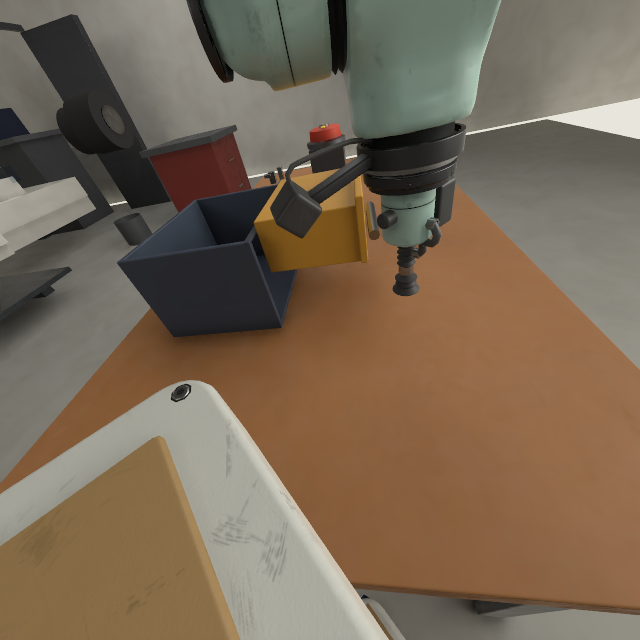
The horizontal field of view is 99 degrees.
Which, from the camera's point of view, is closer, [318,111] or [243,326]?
[243,326]

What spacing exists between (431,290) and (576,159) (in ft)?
11.652

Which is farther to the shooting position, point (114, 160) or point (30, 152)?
point (114, 160)

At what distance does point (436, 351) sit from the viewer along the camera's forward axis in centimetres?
34.6

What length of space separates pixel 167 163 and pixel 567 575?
3.904 metres

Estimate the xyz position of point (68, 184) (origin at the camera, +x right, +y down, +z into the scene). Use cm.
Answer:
(-325.0, -175.1, 350.4)

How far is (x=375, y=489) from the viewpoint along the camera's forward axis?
0.804 feet

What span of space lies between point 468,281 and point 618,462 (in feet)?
0.911

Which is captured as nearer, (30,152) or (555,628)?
(555,628)

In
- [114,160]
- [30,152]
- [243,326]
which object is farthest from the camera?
[114,160]

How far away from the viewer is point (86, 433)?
354mm

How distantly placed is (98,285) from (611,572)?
10.986 ft

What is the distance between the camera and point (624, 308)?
123.7 centimetres

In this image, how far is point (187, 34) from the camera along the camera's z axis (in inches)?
150.57

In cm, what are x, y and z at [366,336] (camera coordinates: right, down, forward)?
(6.7, 2.4, 38.9)

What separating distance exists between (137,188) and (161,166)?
205.3cm

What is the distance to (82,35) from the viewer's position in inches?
132.67

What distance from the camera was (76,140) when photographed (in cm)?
158.1

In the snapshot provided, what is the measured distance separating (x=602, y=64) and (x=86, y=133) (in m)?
6.100

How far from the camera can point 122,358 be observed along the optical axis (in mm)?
458

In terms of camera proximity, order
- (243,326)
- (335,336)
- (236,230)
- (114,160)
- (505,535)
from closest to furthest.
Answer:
(505,535), (335,336), (243,326), (236,230), (114,160)

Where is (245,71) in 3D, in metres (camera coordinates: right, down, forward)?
(-0.040, -0.133, 0.146)

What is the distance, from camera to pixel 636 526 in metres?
0.197
